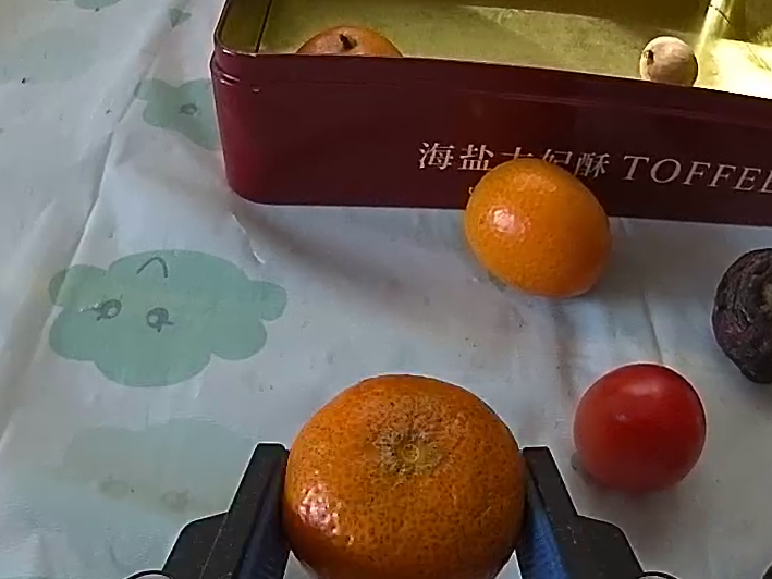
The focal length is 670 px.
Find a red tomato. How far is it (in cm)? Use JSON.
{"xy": [641, 418], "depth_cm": 13.2}
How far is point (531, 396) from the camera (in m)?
0.162
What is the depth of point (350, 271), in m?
0.184
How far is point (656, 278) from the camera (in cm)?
19.1
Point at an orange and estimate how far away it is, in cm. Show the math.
Position in the image: (405, 472)
Endpoints: (286, 474), (522, 515)
Apparent size = sqrt((522 - 286)**2 + (515 - 474)**2) = 240 px
True size ~ 3.8 cm
Distance = focal length * true size / apparent size = 670 * 3.8 / 240 = 10.6 cm
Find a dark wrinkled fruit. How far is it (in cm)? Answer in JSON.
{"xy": [768, 310], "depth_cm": 16.2}
